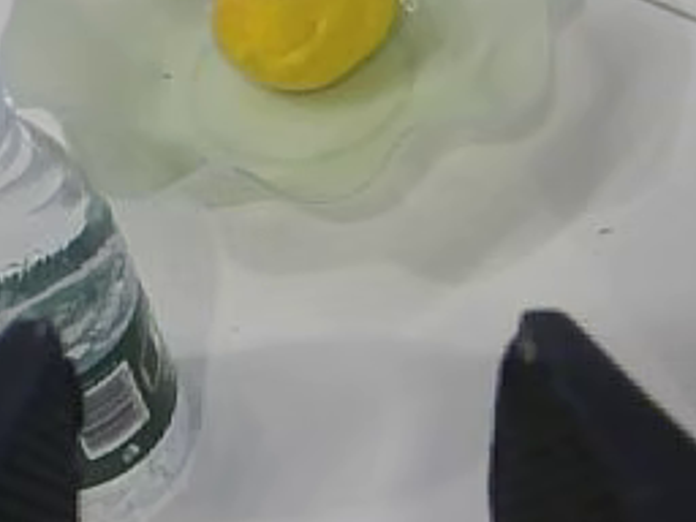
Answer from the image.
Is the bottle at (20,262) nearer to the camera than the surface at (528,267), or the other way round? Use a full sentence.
The surface at (528,267) and the bottle at (20,262) differ in depth, and the closer of them is the bottle at (20,262).
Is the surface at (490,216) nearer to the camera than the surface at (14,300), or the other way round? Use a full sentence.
The surface at (14,300) and the surface at (490,216) differ in depth, and the closer of them is the surface at (14,300).
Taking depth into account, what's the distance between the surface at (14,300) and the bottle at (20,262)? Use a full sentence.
A straight line from the surface at (14,300) to the bottle at (20,262) would be 11 millimeters long.
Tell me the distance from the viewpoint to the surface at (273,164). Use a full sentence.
The surface at (273,164) appears at a camera distance of 510 millimeters.
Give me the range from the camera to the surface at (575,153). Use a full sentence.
Relative to the camera, the surface at (575,153) sits at a depth of 496 millimeters.
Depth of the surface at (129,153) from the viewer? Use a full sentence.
The surface at (129,153) has a depth from the camera of 495 millimeters.
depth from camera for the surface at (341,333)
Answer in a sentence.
The distance between the camera and the surface at (341,333) comes out to 462 millimeters.
